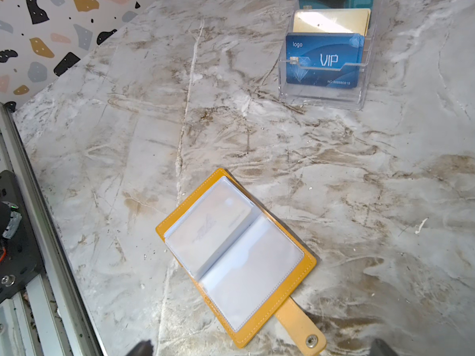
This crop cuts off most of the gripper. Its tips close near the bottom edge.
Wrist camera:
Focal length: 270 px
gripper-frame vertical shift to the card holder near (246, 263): Down 84 millimeters
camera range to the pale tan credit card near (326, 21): 313 millimeters
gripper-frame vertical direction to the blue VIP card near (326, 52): Up
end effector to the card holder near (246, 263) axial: 151 millimeters
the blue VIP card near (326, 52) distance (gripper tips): 313 millimeters
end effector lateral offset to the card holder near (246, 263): Left 12 millimeters
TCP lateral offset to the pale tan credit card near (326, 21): Right 81 millimeters
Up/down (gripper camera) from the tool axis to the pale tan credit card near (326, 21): Up
